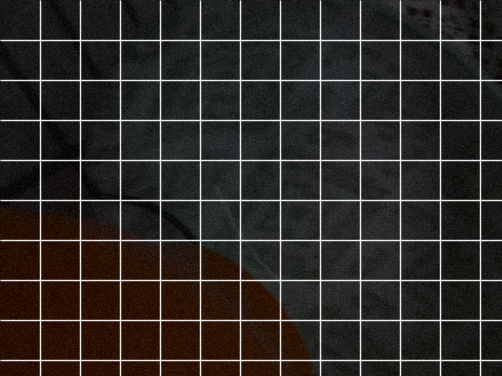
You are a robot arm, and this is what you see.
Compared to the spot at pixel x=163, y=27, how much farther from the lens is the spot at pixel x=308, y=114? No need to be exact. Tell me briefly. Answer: About 3 centimetres further away.
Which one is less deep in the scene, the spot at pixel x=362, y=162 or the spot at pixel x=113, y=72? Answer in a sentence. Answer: The spot at pixel x=113, y=72 sits closer.
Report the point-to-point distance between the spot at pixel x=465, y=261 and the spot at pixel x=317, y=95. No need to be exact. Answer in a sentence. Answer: They're about 6 centimetres apart.
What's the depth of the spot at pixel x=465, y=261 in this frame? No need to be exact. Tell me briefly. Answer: Somewhere near 13 centimetres.
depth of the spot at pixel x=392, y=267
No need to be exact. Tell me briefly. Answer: 15 centimetres.
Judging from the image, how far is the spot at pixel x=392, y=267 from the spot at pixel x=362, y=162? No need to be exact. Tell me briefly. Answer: Approximately 3 centimetres.
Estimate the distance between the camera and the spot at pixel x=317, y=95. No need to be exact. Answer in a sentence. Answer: The spot at pixel x=317, y=95 sits about 14 centimetres away.
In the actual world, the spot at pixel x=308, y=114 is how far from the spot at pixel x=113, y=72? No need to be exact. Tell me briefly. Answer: About 5 centimetres, straight-line.
